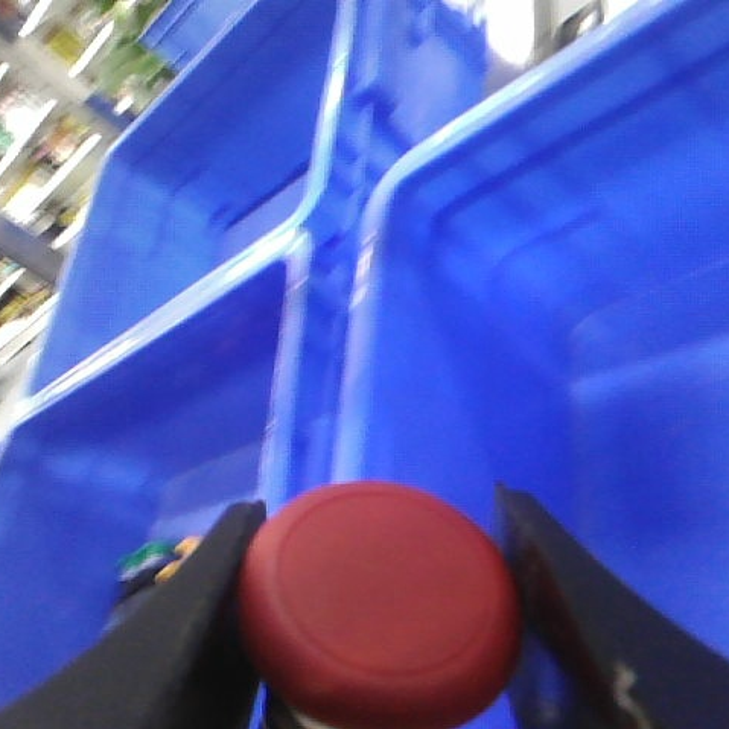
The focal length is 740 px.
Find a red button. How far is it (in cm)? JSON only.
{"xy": [381, 604], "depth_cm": 9.2}
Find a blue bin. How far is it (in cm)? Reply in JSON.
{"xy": [604, 300], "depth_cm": 42.4}
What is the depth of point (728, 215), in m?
0.357
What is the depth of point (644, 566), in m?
0.355
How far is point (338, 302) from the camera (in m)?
0.400
